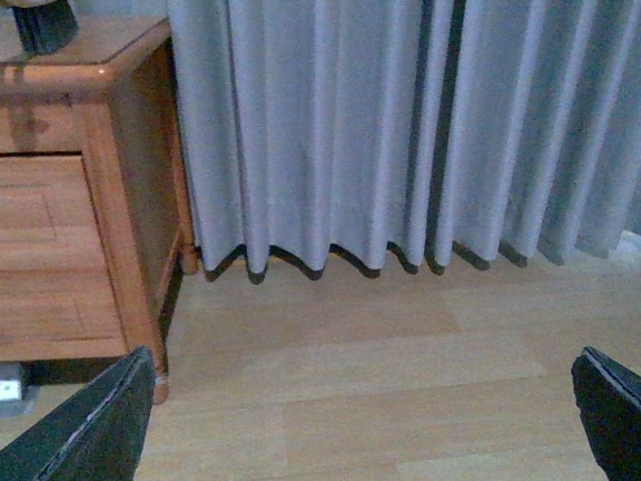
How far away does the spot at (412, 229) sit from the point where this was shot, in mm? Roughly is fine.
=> ~1011 mm
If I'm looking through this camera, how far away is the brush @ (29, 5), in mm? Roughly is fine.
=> ~594 mm
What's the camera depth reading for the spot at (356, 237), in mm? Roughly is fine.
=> ~1037 mm
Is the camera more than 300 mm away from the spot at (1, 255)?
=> yep
